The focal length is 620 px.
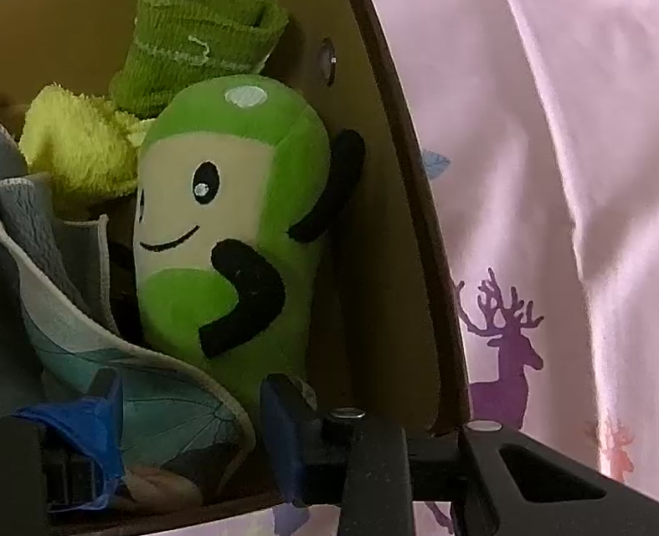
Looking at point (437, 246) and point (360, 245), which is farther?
point (360, 245)

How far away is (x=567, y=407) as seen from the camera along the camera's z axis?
0.276 meters

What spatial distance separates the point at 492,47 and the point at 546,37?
47 millimetres

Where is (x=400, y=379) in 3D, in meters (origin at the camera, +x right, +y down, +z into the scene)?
(0.023, 0.035, 0.194)

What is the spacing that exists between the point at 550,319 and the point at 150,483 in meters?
0.203

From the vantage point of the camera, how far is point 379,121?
20.3 cm

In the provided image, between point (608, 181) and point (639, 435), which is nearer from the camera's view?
point (639, 435)

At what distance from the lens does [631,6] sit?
1.354ft

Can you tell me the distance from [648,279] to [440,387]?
0.686 feet

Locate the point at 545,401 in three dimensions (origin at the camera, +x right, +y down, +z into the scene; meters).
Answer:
(0.102, 0.062, 0.276)

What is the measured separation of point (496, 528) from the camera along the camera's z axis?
2.69 inches

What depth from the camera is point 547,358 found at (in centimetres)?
28.4

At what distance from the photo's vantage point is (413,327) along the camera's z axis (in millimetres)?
184

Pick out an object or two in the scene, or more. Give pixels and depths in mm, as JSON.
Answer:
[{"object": "yellow cloth", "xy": [74, 140], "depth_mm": 238}, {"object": "brown cardboard box", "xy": [399, 156], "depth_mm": 190}, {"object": "patterned cloth", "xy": [48, 307], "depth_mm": 182}, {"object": "green sock", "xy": [189, 40], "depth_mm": 238}, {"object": "green smiling plush", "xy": [232, 224], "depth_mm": 204}]

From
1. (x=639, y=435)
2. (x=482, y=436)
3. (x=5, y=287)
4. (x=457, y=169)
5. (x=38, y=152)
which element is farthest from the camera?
(x=457, y=169)

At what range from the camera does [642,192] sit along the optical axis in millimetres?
337

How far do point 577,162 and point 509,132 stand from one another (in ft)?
0.145

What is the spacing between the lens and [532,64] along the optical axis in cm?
36.2
